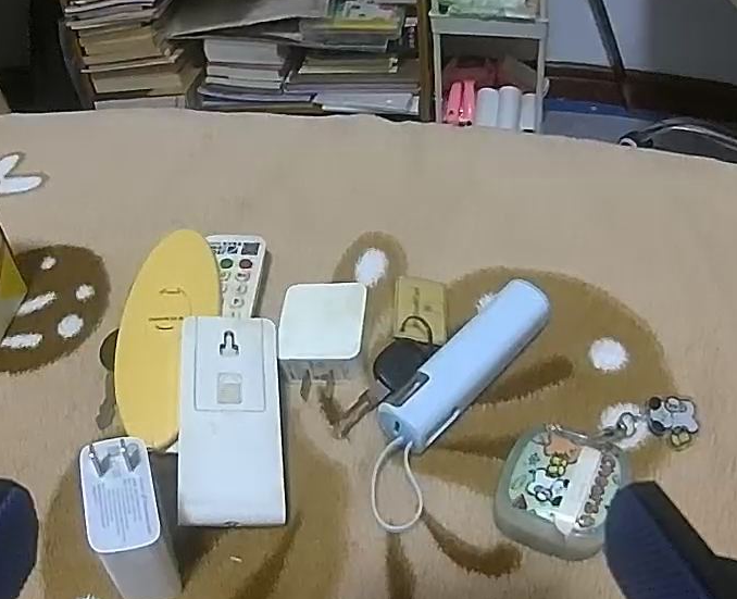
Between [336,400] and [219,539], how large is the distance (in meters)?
0.094

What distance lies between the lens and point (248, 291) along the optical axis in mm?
379

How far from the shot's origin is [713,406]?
31.4 cm

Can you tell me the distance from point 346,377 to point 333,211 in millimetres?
145

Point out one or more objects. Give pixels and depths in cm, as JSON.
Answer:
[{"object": "flower-pattern carpet", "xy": [651, 223], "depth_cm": 42.6}, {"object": "cartoon pouch", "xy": [564, 489], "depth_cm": 26.8}, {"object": "yellow oval case", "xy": [157, 348], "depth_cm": 34.1}]

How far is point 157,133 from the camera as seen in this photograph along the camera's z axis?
551 millimetres

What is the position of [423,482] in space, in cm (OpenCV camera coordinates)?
(2.6, 8.5, 30.4)

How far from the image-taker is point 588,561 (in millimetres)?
268

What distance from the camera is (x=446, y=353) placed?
33.1 cm

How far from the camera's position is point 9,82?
1217 mm

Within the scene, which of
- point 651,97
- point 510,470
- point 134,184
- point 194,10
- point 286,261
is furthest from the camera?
point 651,97

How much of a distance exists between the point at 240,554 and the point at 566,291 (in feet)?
0.764

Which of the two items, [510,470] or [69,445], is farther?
[69,445]

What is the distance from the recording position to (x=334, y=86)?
1213mm

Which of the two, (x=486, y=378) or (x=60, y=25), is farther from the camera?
(x=60, y=25)

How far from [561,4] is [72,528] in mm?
1337

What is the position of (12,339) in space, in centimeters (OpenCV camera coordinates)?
(-22.3, 2.6, 37.8)

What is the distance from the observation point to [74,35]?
1.130 m
